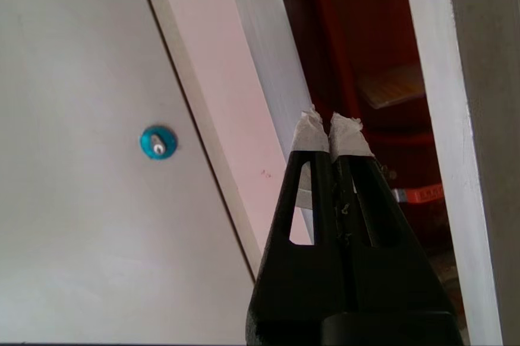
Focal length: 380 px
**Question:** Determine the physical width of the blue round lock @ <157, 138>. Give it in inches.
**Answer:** Approximately 2.0 in.

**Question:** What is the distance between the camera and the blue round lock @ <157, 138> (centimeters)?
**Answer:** I'd say 53.9 cm.

